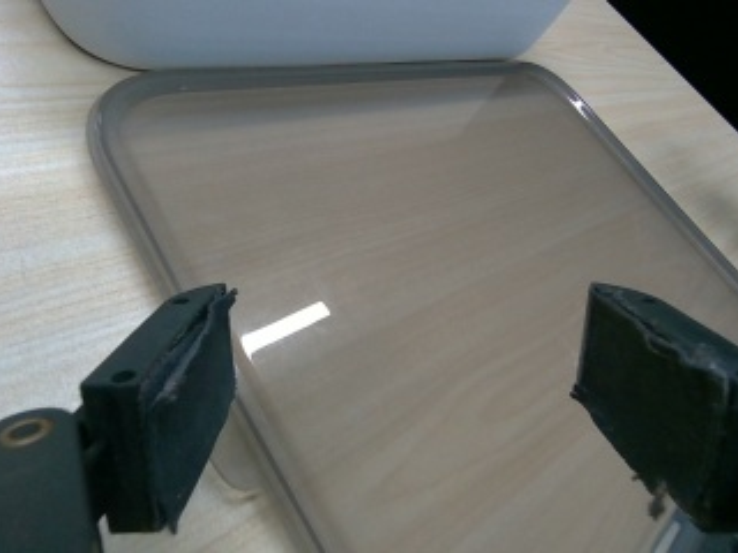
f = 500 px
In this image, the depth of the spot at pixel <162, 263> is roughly 14.9 cm.
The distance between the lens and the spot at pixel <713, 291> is 30.3 cm.
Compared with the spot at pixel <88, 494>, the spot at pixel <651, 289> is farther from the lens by 21.8 cm.
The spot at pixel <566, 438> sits 18.4 cm from the camera.
